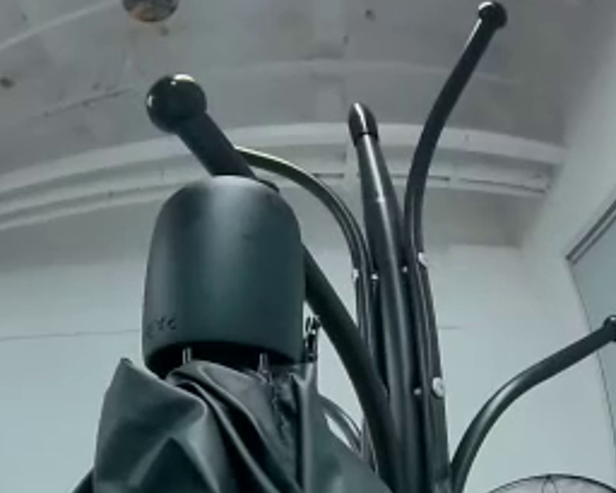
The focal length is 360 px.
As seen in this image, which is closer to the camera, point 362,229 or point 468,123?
point 362,229

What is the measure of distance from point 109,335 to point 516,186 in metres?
2.092

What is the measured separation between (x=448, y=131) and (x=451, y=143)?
0.174ft

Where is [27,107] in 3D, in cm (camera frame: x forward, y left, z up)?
(208.8, 176.3, 108.8)

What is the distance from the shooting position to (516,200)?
215.3 centimetres

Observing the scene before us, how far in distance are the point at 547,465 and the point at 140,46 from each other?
285.5 cm

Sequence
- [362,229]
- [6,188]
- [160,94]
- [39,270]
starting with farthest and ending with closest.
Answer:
[39,270] > [6,188] > [362,229] > [160,94]

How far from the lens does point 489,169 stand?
69.10 inches

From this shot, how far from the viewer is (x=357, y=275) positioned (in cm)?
27.2

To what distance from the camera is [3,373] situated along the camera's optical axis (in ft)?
4.530

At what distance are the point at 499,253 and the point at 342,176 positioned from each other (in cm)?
95.5

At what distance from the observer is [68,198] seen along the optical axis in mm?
1596

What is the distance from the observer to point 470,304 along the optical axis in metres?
1.762

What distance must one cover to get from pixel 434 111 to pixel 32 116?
2.379 meters

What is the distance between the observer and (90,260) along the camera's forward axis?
1.853m

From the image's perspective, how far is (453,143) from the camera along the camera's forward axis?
1.639 m

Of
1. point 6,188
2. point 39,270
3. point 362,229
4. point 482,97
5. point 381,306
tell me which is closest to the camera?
point 381,306

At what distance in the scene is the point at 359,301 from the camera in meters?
0.258

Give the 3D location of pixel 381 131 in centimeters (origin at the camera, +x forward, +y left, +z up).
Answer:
(159.9, -30.3, 47.8)

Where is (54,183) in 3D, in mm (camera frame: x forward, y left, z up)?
(1559, 1180, 384)

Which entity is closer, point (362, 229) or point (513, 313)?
point (362, 229)

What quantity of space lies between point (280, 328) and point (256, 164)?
26.2 centimetres

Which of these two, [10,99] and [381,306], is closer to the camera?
[381,306]
